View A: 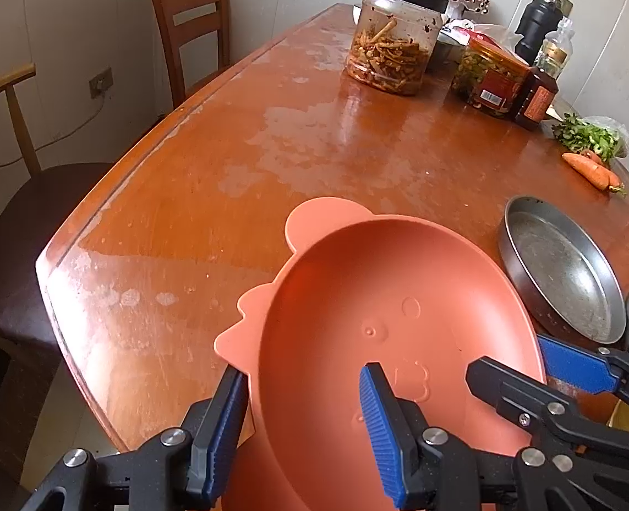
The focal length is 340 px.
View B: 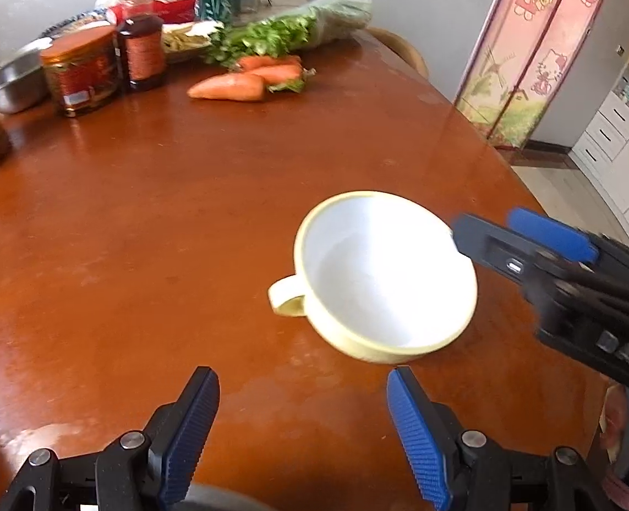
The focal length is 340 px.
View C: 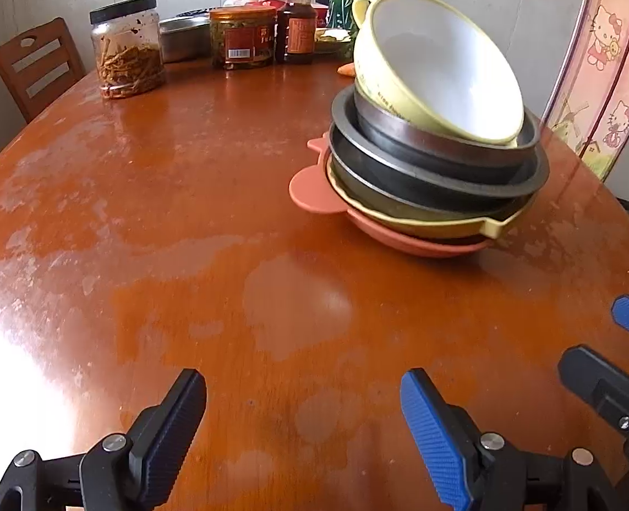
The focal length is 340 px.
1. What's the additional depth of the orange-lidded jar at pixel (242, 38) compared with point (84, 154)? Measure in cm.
Depth difference is 13.5 cm.
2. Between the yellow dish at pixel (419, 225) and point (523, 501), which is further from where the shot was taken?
I'd go with the yellow dish at pixel (419, 225).
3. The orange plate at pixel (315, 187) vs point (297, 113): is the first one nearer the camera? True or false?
True
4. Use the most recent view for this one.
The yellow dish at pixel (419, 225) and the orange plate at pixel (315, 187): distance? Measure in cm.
Looks like 6.6 cm.
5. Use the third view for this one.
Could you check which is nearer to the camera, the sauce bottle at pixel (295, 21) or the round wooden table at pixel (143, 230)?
The round wooden table is closer to the camera.
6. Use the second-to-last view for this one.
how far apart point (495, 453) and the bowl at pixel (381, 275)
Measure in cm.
The distance is about 17.4 cm.
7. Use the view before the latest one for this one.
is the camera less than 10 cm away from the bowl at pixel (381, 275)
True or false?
False
